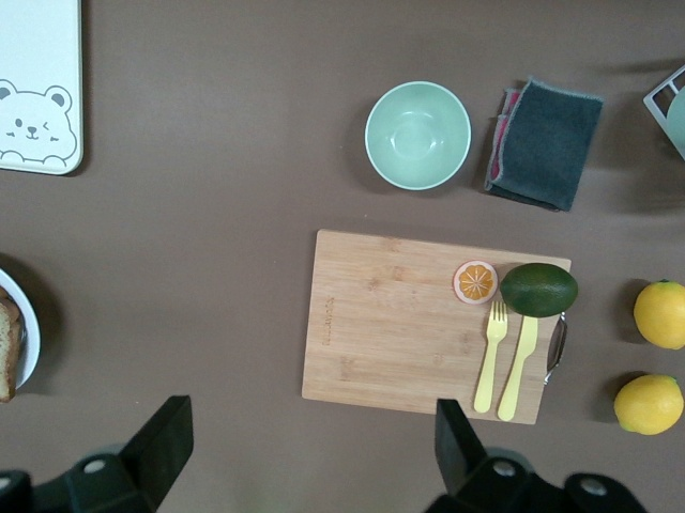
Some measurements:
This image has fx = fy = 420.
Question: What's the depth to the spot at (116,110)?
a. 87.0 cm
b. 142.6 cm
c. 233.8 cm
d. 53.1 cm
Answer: d

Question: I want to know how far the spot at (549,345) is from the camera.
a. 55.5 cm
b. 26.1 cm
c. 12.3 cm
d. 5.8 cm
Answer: a

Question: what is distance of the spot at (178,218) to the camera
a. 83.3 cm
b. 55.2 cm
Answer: b

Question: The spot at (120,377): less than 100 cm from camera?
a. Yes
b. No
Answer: a

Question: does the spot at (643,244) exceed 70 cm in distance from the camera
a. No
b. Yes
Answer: a

